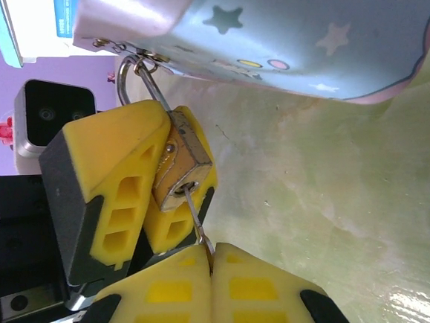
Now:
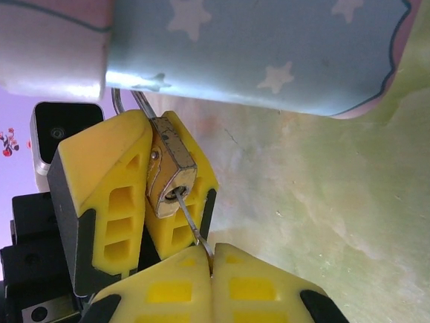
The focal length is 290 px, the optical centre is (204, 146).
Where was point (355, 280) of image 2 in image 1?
[339, 258]
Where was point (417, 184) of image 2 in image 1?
[404, 167]
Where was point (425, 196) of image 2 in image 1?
[411, 177]
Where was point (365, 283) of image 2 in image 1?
[349, 260]
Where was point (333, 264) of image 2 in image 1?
[319, 246]
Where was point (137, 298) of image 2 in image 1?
on the gripper
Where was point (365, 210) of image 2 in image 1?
[355, 194]
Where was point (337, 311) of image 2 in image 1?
on the gripper
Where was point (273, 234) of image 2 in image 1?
[259, 223]
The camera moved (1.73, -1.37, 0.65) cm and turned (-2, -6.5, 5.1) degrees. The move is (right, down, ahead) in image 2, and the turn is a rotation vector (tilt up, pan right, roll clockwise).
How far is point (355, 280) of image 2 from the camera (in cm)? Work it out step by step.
In image 1: (339, 258)
Lens distortion: small
Corrected for the turn = (339, 258) rotated by (2, 6.5, -5.1) degrees = (389, 239)
Parallax in y = 239 - 280 = -41 px
Pixels from centre = 239 - 146 = 93 px
Depth = (focal length · move down - pixels from centre · move ahead) / parallax = (290 · (-1.37) - 93 · 0.65) / (-41) = (-397.3 - 60.45) / (-41) = -457.75 / (-41) = 11.2 cm
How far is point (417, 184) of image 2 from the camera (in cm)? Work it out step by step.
In image 1: (404, 167)
Lens distortion: small
Corrected for the turn = (404, 167) rotated by (2, 6.5, -5.1) degrees = (457, 137)
Parallax in y = 137 - 184 = -47 px
Pixels from centre = 137 - 146 = -9 px
Depth = (focal length · move down - pixels from centre · move ahead) / parallax = (290 · (-1.37) - (-9) · 0.65) / (-47) = (-397.3 - (-5.85)) / (-47) = -391.45 / (-47) = 8.3 cm
